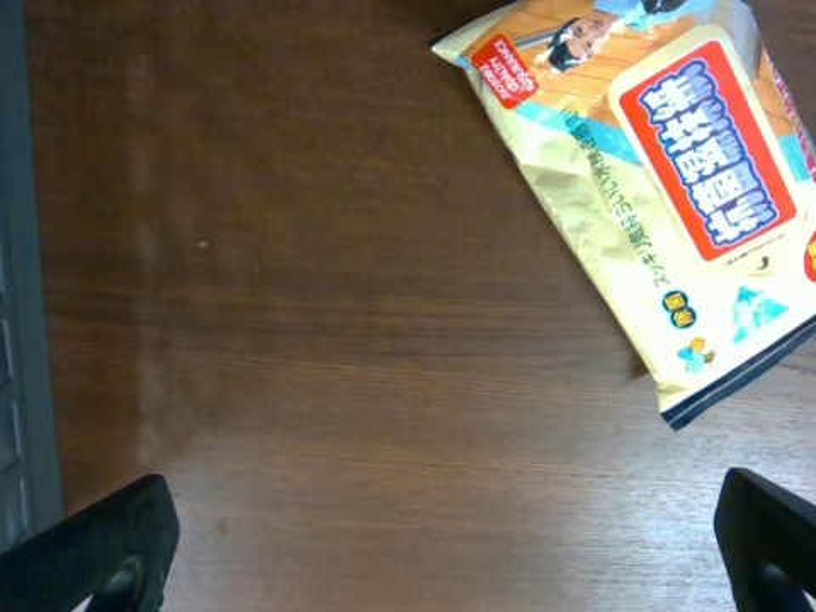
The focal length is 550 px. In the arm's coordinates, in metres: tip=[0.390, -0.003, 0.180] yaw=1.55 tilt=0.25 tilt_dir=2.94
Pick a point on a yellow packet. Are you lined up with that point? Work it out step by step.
Yellow packet: at (631, 90)
Where the gripper would land: (431, 296)
Offset right in the picture ≈ 0.084 m
Offset up in the picture ≈ 0.095 m
Picture right, in the arm's axes = (cos(yaw), sin(yaw)) = (cos(1.55), sin(1.55)) = (0.021, 1.000)
Picture up, in the arm's axes = (-sin(yaw), cos(yaw)) = (-1.000, 0.021)
Move = offset right × picture right + offset up × picture up = 0.084 × (0.021, 1.000) + 0.095 × (-1.000, 0.021) = (-0.093, 0.086) m
Goal = tip + move = (0.390, -0.003) + (-0.093, 0.086) = (0.297, 0.083) m
Distance to move = √((-0.093)² + 0.086²) = 0.127 m
Lined up (within 0.02 m)? 0.127 ≥ 0.02, so no
